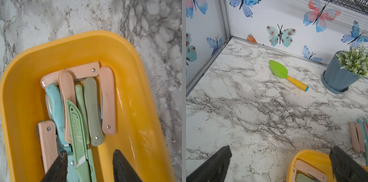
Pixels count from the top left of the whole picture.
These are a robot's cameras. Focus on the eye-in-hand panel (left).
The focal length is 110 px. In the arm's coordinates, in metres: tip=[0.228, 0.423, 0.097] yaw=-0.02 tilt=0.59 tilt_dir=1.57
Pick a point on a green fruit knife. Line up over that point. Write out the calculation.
Green fruit knife: pixel (77, 126)
Spot straight below the gripper: (88, 139)
Gap right in the picture: about -0.016 m
Gap up in the picture: about 0.017 m
Picture right, in the arm's axes = (cos(yaw), sin(yaw)) = (cos(-0.02), sin(-0.02)) = (1.000, -0.020)
Picture up, in the arm's axes = (-sin(yaw), cos(yaw)) = (0.020, 1.000)
Move = gap right * picture right + gap up * picture up = -0.016 * (1.000, -0.020) + 0.017 * (0.020, 1.000) = (-0.016, 0.017) m
New position = tip + move = (0.228, 0.423) + (-0.016, 0.017) = (0.212, 0.440) m
Distance to move = sqrt((-0.016)^2 + 0.017^2) = 0.023 m
Already lined up (within 0.02 m)? 0.023 >= 0.02, so no
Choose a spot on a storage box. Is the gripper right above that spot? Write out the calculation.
Storage box: pixel (49, 48)
Spot straight below the gripper: (88, 139)
Gap right in the picture: about -0.044 m
Gap up in the picture: about 0.102 m
Picture right, in the arm's axes = (cos(yaw), sin(yaw)) = (cos(-0.02), sin(-0.02)) = (1.000, -0.020)
Picture up, in the arm's axes = (-sin(yaw), cos(yaw)) = (0.020, 1.000)
Move = gap right * picture right + gap up * picture up = -0.044 * (1.000, -0.020) + 0.102 * (0.020, 1.000) = (-0.042, 0.103) m
New position = tip + move = (0.228, 0.423) + (-0.042, 0.103) = (0.186, 0.526) m
Distance to move = sqrt((-0.042)^2 + 0.103^2) = 0.111 m
Lined up (within 0.02 m)? 0.111 >= 0.02, so no
